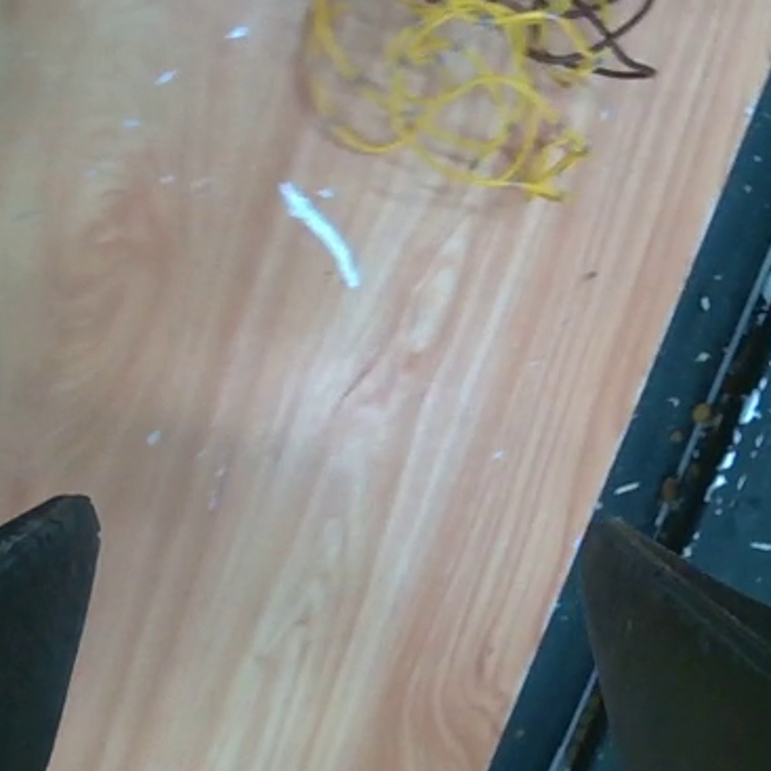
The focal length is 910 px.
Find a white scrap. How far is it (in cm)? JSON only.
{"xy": [301, 211], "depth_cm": 24.4}
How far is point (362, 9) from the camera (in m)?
0.232
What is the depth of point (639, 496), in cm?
31.3
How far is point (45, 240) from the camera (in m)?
0.234
